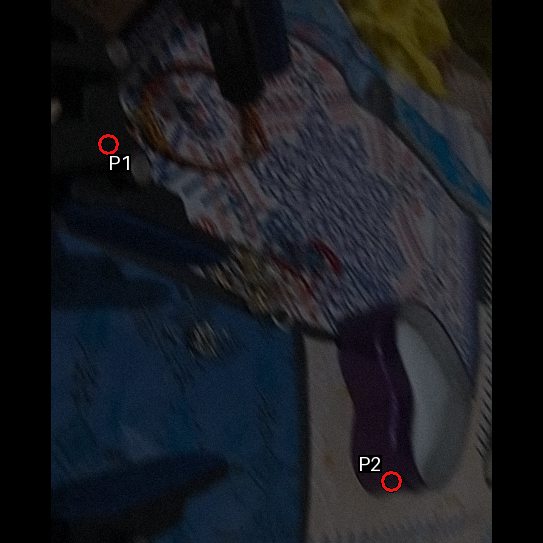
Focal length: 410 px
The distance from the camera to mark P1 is 7 cm.
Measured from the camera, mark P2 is 17 cm away.
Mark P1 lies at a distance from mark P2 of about 18 cm.
